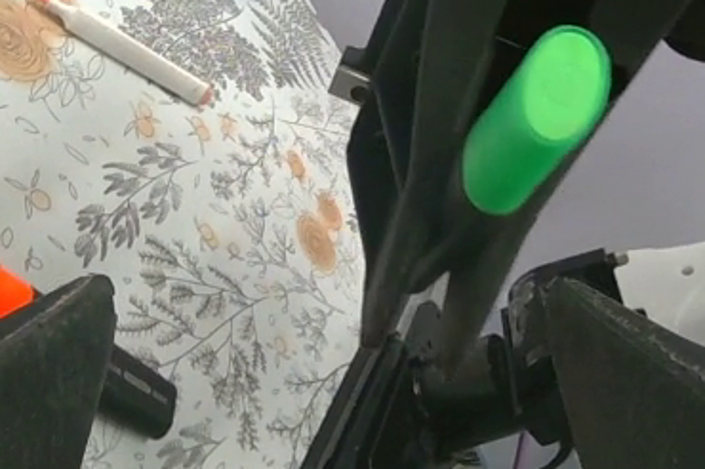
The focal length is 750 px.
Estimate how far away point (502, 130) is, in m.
0.136
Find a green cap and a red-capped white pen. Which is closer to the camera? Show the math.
Green cap: at (547, 109), depth ≈ 12.8 cm
Red-capped white pen: at (80, 23), depth ≈ 34.7 cm
Depths: 12.8 < 34.7
Closer to the camera: green cap
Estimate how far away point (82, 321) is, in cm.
13.2
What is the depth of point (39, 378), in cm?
11.3
